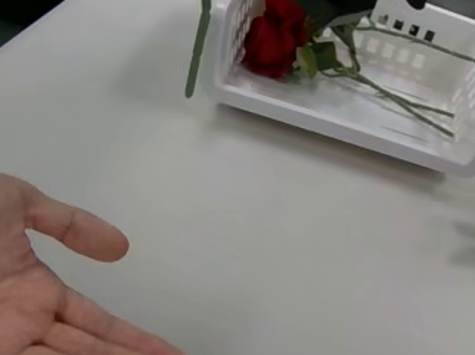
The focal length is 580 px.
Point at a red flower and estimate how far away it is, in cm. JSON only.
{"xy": [273, 43], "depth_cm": 74.1}
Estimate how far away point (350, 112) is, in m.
0.773
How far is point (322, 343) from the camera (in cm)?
51.5
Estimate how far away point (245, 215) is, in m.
0.597
